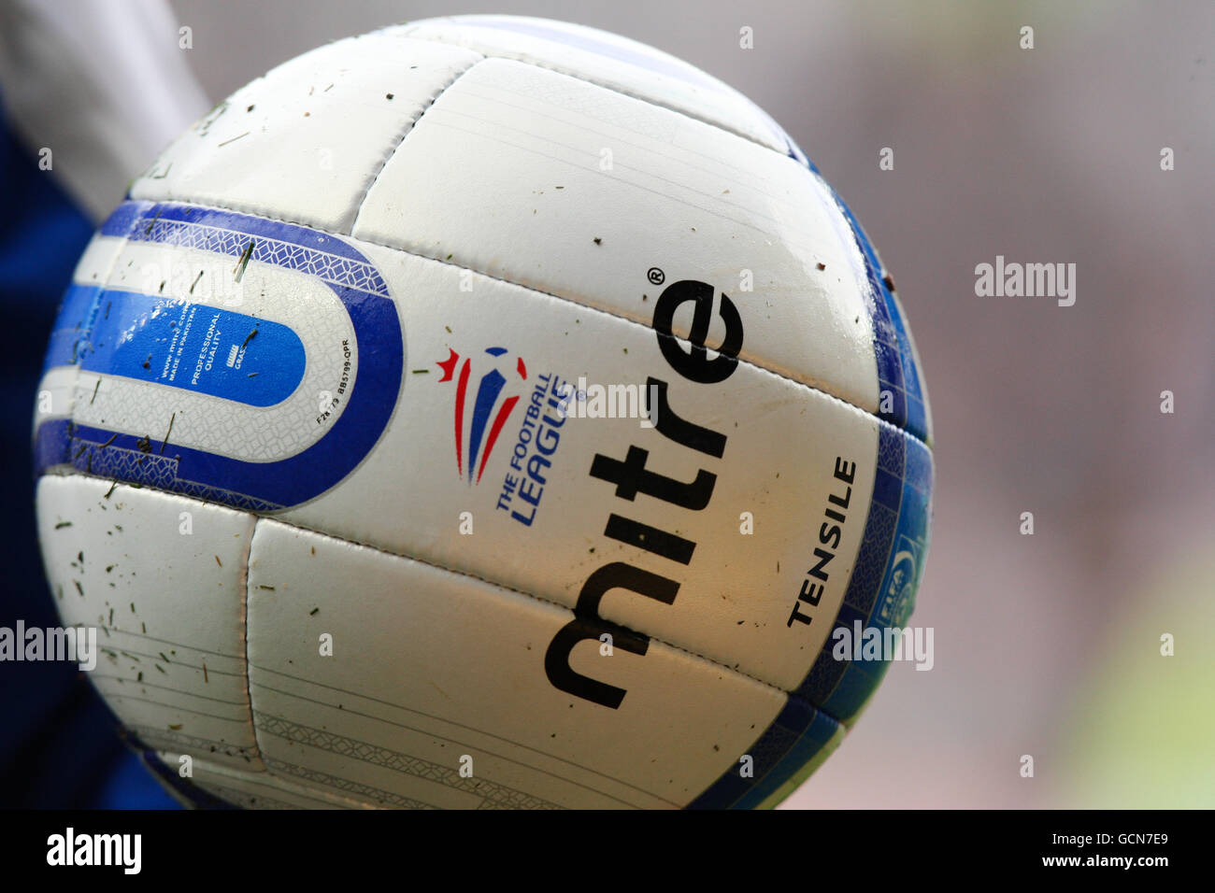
How much distance separates the camera from the spot at pixel (x=402, y=587)?
a: 39.6 centimetres
b: 67.2 centimetres
a: 39.6 centimetres

How much distance separates the camera from the soccer ball at (x=484, y=435)?
a: 14.9 centimetres
b: 63.9 centimetres
c: 24.2 centimetres
d: 39.3 centimetres
d: 39.3 centimetres

How much distance separates the camera from the spot at pixel (x=117, y=531)?
a: 41.6 centimetres
b: 189.0 centimetres
c: 88.6 centimetres
d: 19.5 centimetres
a: 41.6 centimetres

How much distance separates the camera from the spot at pixel (x=532, y=576)?
a: 72.6 centimetres
b: 39.7 centimetres
b: 39.7 centimetres

How much distance separates the camera from the spot at pixel (x=152, y=496)?
a: 23.2 centimetres
b: 40.9 centimetres
c: 72.1 centimetres
b: 40.9 centimetres

